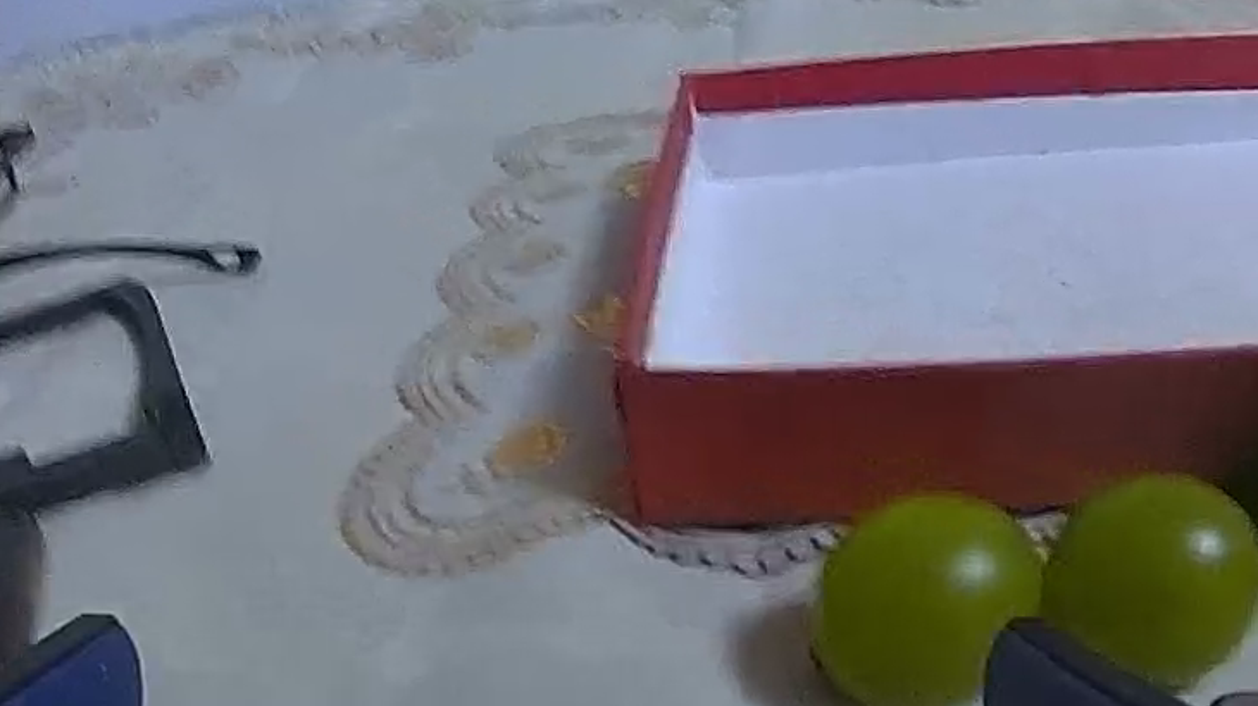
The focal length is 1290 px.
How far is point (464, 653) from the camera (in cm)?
21.5
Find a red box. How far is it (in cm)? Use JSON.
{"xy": [905, 271], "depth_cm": 31.9}
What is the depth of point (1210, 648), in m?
0.17
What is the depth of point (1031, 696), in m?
0.12
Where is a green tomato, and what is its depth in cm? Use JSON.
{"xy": [924, 581], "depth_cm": 17.5}
